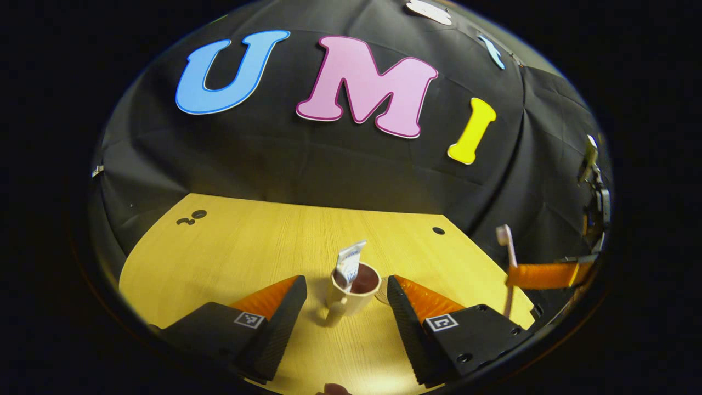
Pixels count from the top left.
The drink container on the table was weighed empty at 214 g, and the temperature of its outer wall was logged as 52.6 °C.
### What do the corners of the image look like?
Dark, nearly black

### Depth estimate for the white toothpaste tube near (349,264), please. (Unit: centimeters) A rough figure will do.
23 cm from the camera.

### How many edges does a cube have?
12 edges

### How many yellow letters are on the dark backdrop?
There is one yellow letter.

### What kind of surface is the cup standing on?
A light wooden tabletop

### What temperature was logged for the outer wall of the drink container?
52.6 °C

### What distance separates the wooden desktop near (241,252) from the camera in centimeters? A rough figure will do.
I'd say 33 cm.

